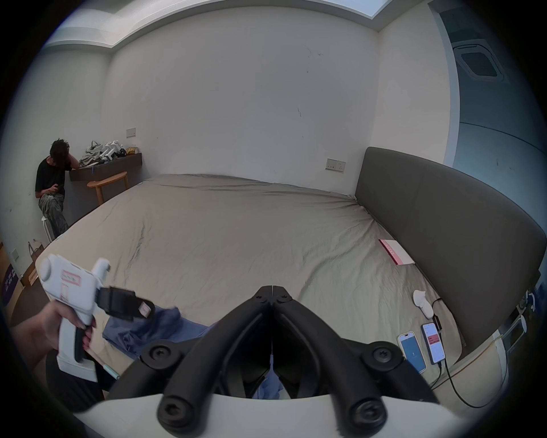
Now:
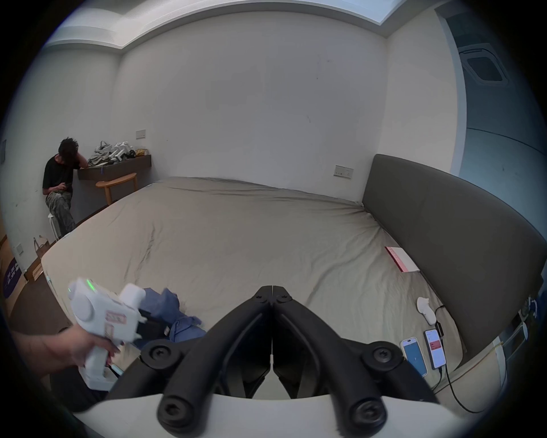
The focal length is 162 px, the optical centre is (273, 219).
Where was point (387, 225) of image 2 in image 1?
[380, 217]
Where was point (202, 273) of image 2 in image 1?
[192, 270]
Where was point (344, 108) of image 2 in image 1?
[336, 101]
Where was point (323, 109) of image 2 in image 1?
[314, 102]
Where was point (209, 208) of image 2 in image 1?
[200, 204]
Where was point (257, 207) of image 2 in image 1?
[247, 202]
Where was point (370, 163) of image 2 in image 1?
[362, 156]
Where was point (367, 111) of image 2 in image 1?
[359, 104]
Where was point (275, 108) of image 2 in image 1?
[265, 102]
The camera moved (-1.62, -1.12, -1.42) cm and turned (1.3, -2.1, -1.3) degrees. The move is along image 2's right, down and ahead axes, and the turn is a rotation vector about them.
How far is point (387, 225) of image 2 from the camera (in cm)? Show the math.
Same point in image 1: (380, 217)
Lens distortion: too large to triangulate
Depth ~ 95.4 cm
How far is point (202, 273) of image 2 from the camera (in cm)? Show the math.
Same point in image 1: (192, 270)
Lens distortion: too large to triangulate
Depth ~ 49.2 cm
